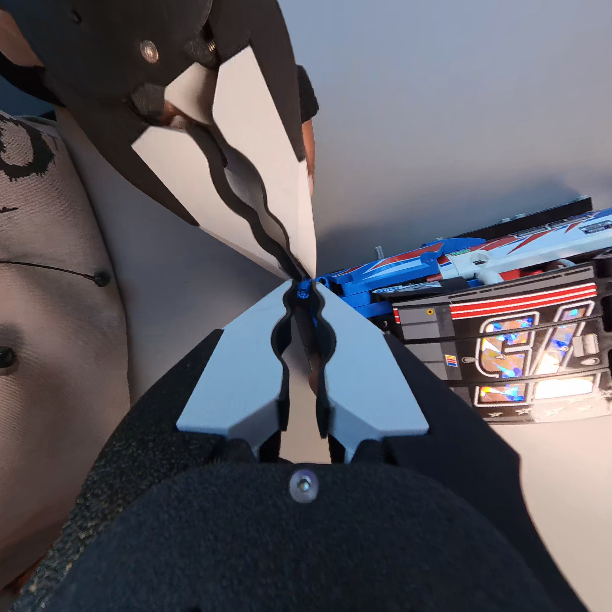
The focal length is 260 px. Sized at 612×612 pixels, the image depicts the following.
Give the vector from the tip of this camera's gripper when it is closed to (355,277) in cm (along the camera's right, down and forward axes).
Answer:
(3.0, -0.3, 0.4)

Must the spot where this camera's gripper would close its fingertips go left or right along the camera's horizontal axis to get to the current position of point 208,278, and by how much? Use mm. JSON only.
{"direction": "left", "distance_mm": 88}

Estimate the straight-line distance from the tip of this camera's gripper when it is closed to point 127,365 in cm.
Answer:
22.7

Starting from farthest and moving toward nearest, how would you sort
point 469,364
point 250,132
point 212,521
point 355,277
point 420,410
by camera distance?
point 355,277 → point 469,364 → point 250,132 → point 420,410 → point 212,521

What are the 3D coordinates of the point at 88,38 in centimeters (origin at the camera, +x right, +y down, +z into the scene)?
(-7.4, -9.2, 8.8)

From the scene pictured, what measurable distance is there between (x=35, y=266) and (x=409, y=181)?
0.280 meters

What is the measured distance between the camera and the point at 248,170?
0.655ft

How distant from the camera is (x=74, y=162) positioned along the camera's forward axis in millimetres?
240

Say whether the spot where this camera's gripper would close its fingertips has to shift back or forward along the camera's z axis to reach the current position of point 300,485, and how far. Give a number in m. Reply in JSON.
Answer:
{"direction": "back", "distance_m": 0.100}

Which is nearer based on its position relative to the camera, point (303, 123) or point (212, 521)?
point (212, 521)

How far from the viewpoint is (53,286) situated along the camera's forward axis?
0.654ft

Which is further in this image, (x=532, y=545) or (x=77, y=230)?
(x=77, y=230)

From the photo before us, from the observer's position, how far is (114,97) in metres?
0.097

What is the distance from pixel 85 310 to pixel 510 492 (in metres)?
0.285

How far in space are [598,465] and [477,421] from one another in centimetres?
22.3

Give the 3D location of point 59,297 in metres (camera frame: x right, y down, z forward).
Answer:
(-0.194, -0.006, 0.202)

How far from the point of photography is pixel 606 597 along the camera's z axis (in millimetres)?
202

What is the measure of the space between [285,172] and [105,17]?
0.074 m

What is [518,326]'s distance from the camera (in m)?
0.119

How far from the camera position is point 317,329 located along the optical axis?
10.7 centimetres

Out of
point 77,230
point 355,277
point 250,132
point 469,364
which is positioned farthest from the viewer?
point 77,230

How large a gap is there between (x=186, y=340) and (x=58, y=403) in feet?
0.332

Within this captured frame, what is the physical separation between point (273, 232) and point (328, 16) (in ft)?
0.470

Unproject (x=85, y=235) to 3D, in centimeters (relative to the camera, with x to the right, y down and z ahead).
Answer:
(-19.2, -6.1, 22.4)

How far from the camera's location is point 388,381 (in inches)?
2.98

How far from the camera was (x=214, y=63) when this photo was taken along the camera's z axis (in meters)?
0.097

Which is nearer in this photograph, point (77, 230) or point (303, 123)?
point (303, 123)
